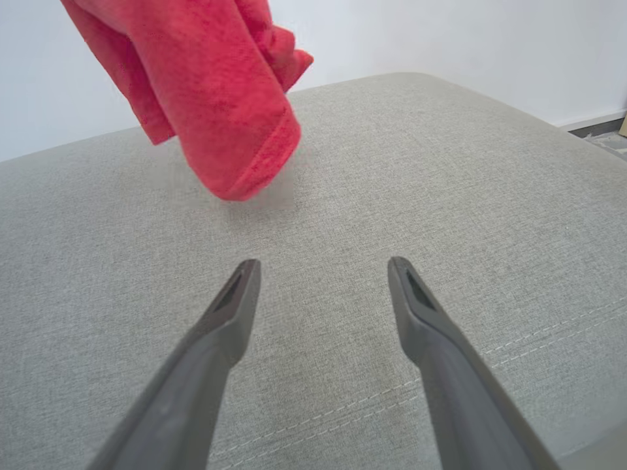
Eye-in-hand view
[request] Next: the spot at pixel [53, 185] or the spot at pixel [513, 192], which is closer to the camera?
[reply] Out of the spot at pixel [53, 185] and the spot at pixel [513, 192], closest to the camera is the spot at pixel [513, 192].
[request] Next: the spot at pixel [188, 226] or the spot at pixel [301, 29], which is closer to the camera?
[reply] Out of the spot at pixel [188, 226] and the spot at pixel [301, 29], closest to the camera is the spot at pixel [188, 226].
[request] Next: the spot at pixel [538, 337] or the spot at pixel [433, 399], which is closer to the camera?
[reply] Out of the spot at pixel [538, 337] and the spot at pixel [433, 399], closest to the camera is the spot at pixel [433, 399].
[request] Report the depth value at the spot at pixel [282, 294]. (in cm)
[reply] The distance between the lens and the spot at pixel [282, 294] is 20 cm.
